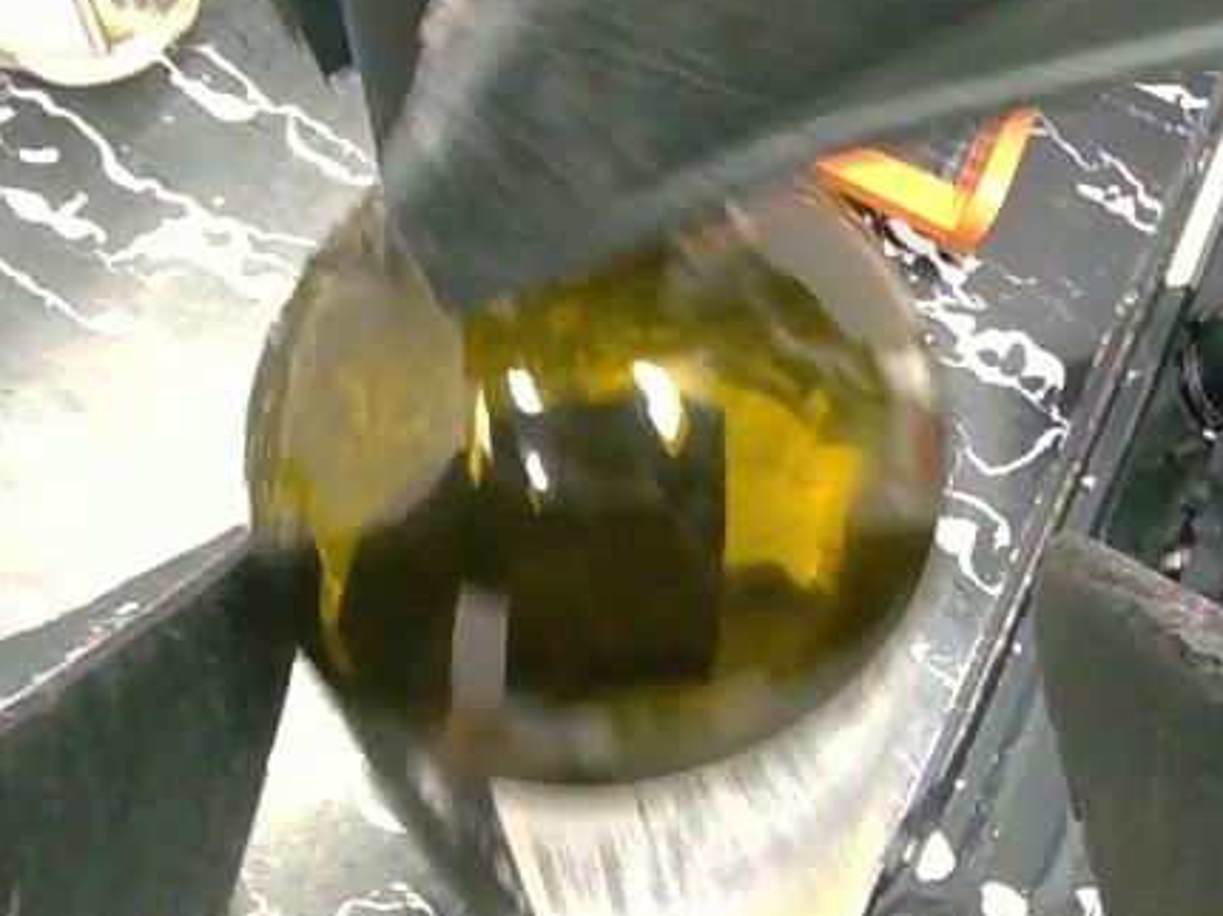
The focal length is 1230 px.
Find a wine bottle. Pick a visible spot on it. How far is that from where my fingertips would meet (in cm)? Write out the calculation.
Where the fingertips would meet: at (660, 548), depth ≈ 14.9 cm
Wine bottle: at (598, 482), depth ≈ 10.5 cm
Forward = object depth − fingertip depth = 10.5 − 14.9 = -4.4 cm
Right of the fingertips ≈ -0.5 cm
Down from the fingertips ≈ -1.1 cm
Straight-line distance = √(forward² + right² + down²) = √((-4.4)² + (-0.5)² + (-1.1)²) = 4.6 cm
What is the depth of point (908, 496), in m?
0.12
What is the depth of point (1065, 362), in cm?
48.9
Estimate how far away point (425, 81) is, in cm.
7.4
